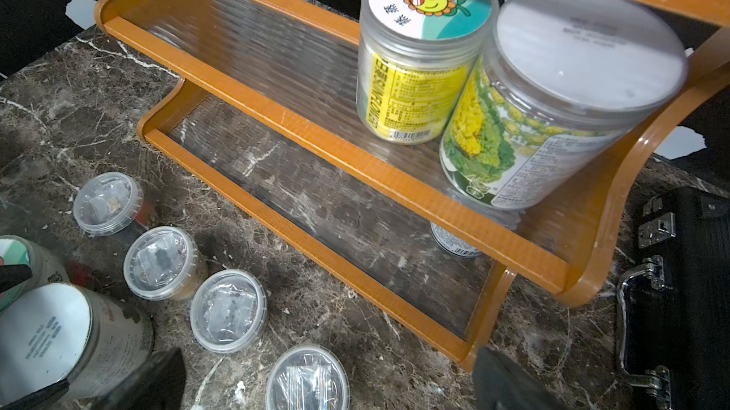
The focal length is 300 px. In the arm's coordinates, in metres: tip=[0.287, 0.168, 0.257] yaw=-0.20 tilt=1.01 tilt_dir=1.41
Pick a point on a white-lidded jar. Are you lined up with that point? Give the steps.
White-lidded jar: pixel (428, 7)
Where the gripper would land if it went straight down: (336, 378)
Offset right in the image ~ 0.061 m
Offset up in the image ~ 0.180 m
Image right, in the arm's axes = (cos(yaw), sin(yaw)) = (cos(-0.20), sin(-0.20)) = (0.980, -0.199)
Image up, in the arm's axes = (-sin(yaw), cos(yaw)) = (0.199, 0.980)
Move = offset right * image right + offset up * image up = 0.061 * (0.980, -0.199) + 0.180 * (0.199, 0.980) = (0.096, 0.164) m
New position = tip + move = (0.287, 0.168) + (0.096, 0.164) = (0.383, 0.332) m
Distance to move = sqrt(0.096**2 + 0.164**2) = 0.190 m
Lined up (within 0.02 m)? 0.190 >= 0.02, so no
